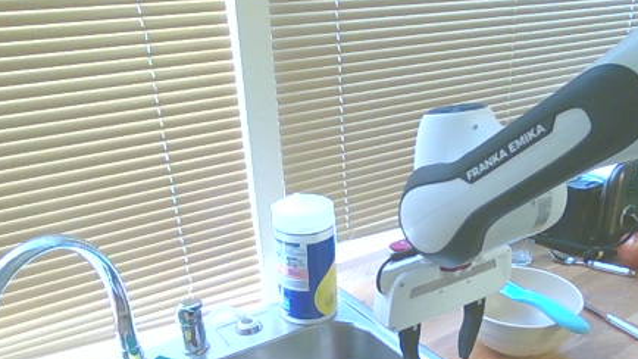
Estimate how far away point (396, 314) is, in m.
0.688
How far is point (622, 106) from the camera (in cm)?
39.8
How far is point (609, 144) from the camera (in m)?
0.410
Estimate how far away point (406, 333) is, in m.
0.731
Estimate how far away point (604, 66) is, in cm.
41.3
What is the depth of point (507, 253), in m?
0.743
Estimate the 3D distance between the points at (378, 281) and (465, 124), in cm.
20.1
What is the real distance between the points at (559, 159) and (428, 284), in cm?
29.4
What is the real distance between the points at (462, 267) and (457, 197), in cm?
20.5
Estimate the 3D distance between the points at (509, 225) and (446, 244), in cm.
6.8
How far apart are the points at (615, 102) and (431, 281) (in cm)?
34.3
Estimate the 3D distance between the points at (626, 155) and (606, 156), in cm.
1.5
